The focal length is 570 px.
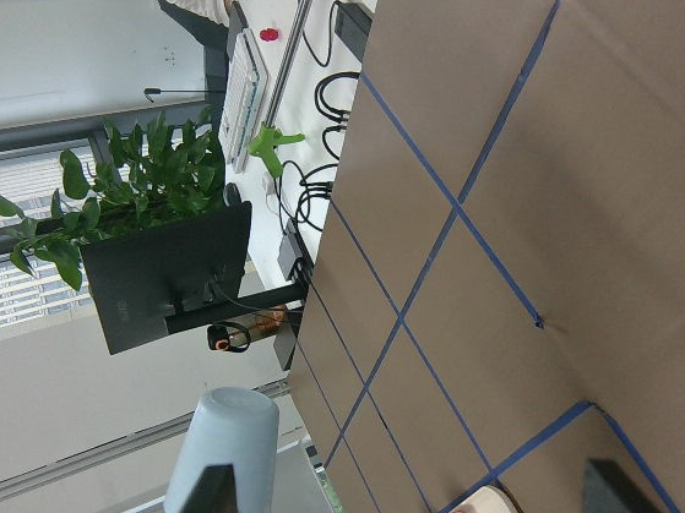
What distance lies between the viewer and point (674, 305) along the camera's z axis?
414 millimetres

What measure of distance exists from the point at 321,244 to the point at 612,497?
0.891m

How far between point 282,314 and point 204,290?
8.36 inches

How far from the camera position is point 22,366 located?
2.452 m

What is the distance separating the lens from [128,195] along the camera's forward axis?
3031 mm

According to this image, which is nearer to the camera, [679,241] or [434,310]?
[679,241]

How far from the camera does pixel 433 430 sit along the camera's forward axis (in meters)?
0.811

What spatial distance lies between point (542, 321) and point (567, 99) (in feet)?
0.694

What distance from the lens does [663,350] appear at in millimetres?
432

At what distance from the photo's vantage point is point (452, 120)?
594mm

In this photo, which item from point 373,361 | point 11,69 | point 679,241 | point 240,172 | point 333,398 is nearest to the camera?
point 679,241

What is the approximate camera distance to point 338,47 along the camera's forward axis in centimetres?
91.2

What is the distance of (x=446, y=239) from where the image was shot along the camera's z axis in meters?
0.658

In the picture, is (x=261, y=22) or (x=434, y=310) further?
(x=261, y=22)

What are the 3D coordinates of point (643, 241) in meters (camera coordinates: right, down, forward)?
(0.229, -0.011, 0.424)

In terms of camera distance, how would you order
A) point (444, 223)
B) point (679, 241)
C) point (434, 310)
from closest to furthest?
point (679, 241) < point (444, 223) < point (434, 310)

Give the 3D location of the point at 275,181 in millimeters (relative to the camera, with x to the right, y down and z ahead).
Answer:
(-158, -176, 1352)

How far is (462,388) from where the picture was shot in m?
0.710

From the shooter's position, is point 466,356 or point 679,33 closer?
point 679,33

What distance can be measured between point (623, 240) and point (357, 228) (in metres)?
0.467

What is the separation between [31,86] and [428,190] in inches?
141.28

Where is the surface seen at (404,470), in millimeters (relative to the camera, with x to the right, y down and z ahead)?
(104, 358, 941)

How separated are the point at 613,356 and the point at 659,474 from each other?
10.4cm
